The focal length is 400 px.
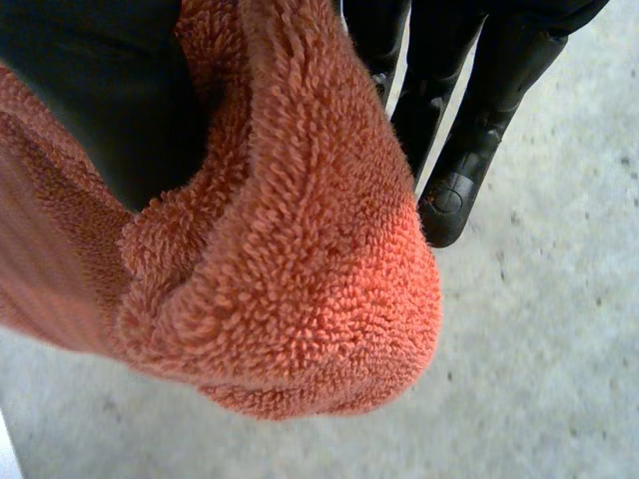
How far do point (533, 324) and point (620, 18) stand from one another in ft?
1.580

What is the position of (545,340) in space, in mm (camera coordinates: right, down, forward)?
(270, 123, 459)

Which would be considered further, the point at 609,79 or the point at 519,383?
the point at 609,79

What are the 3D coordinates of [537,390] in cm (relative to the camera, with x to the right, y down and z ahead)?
(25.3, 17.7, 44.5)

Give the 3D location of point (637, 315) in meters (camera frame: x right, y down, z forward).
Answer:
(0.383, 0.095, 0.464)

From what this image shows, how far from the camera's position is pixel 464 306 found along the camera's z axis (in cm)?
47.2

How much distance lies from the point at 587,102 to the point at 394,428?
507mm

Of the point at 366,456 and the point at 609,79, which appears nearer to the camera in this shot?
the point at 366,456

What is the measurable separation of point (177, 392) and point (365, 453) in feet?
0.736

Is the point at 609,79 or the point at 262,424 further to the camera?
the point at 609,79

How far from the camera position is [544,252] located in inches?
19.22

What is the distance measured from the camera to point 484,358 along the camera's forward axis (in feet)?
1.497

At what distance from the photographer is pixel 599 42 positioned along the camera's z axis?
1.863 feet

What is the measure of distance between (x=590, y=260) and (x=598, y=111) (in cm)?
21.6

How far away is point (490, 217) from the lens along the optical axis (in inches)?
19.80

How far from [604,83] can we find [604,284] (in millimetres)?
290

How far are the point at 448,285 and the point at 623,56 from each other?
0.431m

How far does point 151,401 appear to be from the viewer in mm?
448

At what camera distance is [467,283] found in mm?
480

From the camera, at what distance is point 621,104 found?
540 millimetres

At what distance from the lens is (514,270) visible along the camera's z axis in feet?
1.584
